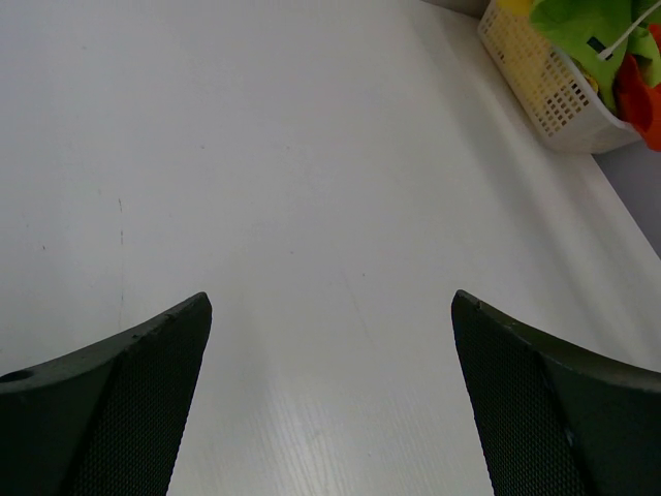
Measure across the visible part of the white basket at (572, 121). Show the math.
Real size ≈ 30.8 cm
Edge pixels: (482, 18), (602, 151)
Size in pixels = √((602 − 482)² + (151 − 18)²) = 179 px
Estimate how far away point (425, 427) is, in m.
0.31
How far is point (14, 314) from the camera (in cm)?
22.7
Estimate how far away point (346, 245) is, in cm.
36.1
